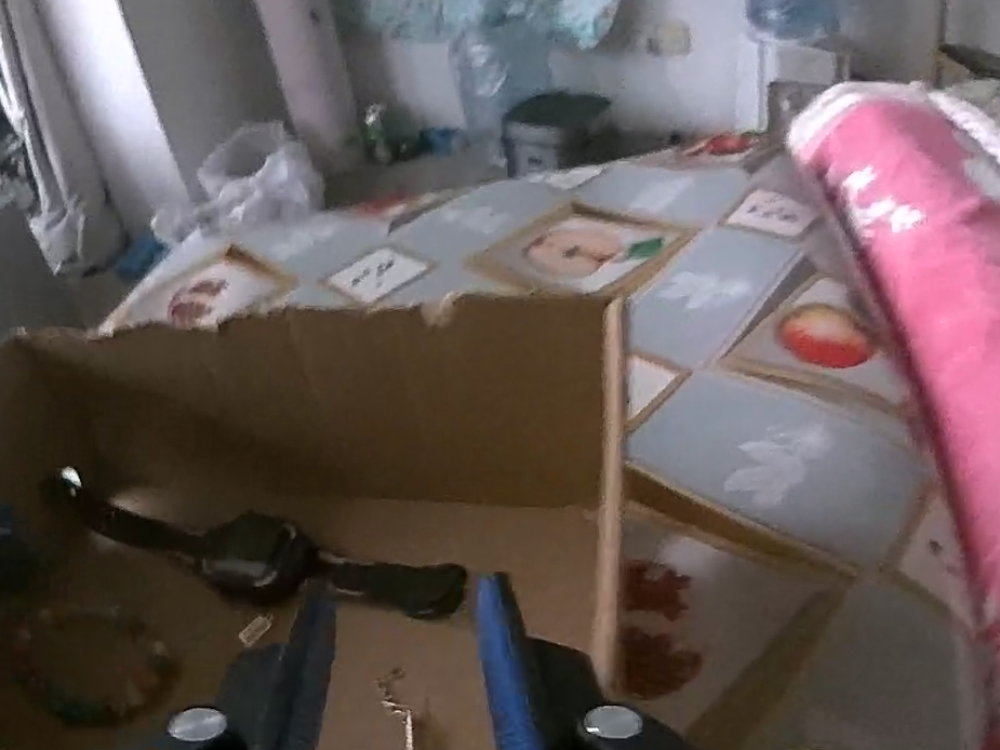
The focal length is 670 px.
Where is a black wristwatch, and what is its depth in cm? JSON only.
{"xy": [256, 558], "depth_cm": 27.7}
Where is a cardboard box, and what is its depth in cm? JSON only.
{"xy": [460, 431], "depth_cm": 27.9}
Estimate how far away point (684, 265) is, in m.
0.408
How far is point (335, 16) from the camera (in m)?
1.677
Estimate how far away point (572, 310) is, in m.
0.228
